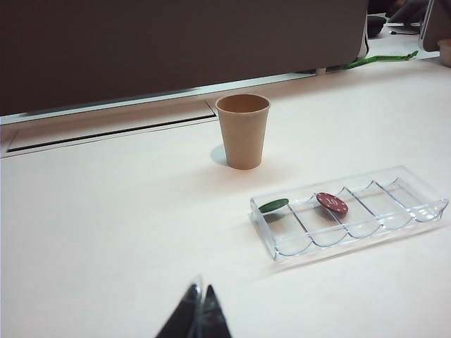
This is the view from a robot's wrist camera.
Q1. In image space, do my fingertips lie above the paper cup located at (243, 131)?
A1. Nope

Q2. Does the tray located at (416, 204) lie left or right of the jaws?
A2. Right

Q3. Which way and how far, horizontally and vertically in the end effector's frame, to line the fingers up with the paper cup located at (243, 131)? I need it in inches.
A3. Right 0.9 in; down 3.1 in

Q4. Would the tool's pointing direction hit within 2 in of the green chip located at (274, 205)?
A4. Nope

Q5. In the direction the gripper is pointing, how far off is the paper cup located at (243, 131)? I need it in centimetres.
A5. 32.4 cm

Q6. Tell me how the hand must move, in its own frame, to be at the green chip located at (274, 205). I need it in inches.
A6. Right 2.2 in; down 5.1 in; forward 9.0 in

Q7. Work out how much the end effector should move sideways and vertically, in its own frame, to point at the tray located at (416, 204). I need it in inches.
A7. Right 8.8 in; down 5.5 in

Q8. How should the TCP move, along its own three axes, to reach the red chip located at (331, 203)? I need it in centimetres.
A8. Right 12.3 cm; down 13.5 cm; forward 24.4 cm

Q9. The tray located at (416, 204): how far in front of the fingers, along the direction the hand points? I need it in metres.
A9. 0.249 m

